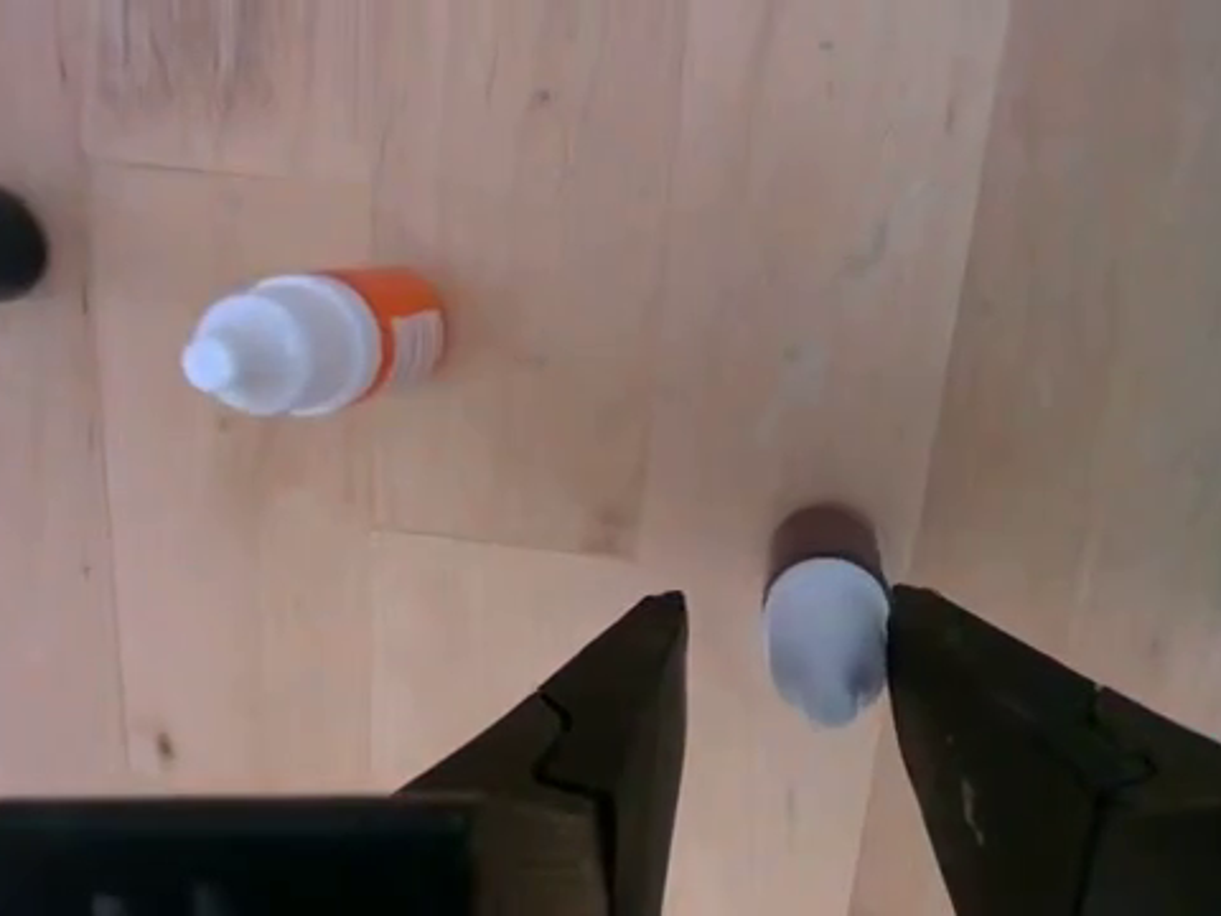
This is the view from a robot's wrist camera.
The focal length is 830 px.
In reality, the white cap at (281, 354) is 0.016 m wide.
